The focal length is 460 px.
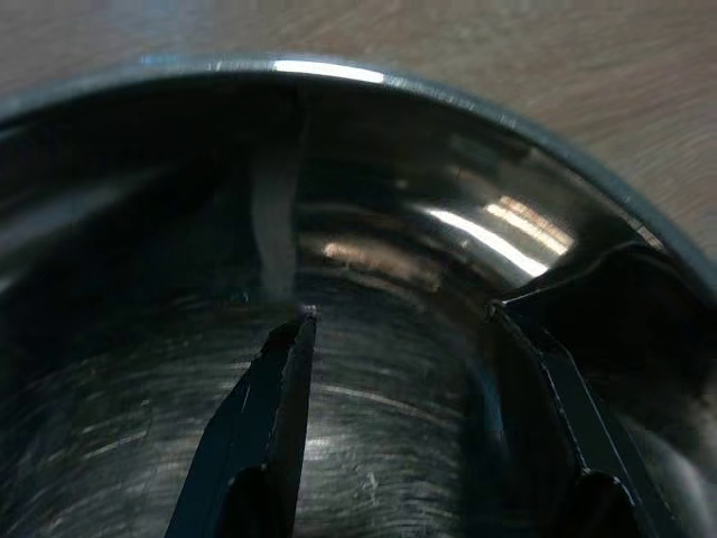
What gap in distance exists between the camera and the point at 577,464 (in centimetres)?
6.3

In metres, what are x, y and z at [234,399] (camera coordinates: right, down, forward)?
(-0.021, 0.021, 0.075)

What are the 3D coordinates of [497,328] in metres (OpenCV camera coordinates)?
(0.029, 0.013, 0.099)

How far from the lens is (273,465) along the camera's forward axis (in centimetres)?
6.8

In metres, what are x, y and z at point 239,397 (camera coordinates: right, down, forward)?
(-0.020, 0.021, 0.075)

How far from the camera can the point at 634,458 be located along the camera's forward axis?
0.07m

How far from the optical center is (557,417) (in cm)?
7.0

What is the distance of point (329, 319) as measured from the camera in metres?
0.12

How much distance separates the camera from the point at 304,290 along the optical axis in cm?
12.5

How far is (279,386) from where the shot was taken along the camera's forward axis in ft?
0.25

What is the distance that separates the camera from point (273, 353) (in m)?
0.09

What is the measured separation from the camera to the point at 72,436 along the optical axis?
112mm

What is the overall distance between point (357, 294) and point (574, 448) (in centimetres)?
7.3
